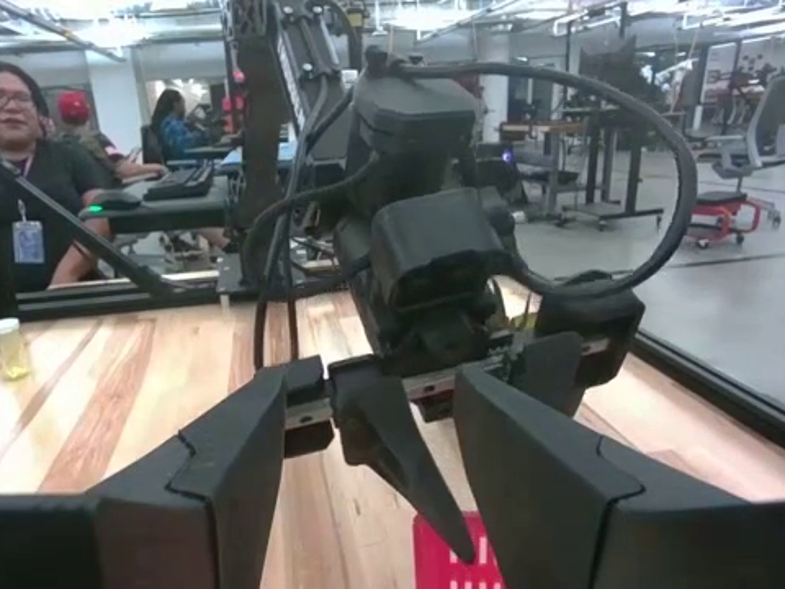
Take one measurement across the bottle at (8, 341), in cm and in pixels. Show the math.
Actual size ≈ 6.5 cm
Edges: (2, 320), (19, 377)
Apparent size = √((19 - 2)² + (377 - 320)²) = 59 px
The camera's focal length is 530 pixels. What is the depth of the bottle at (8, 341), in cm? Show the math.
Distance = focal length × actual size / apparent size = 530 × 6.5 / 59 = 58.4 cm
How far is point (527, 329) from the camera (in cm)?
25.0
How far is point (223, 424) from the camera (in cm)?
7.8
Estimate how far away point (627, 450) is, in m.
0.070
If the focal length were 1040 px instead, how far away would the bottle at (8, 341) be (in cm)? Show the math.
Distance = focal length × actual size / apparent size = 1040 × 6.5 / 59 = 114.6 cm
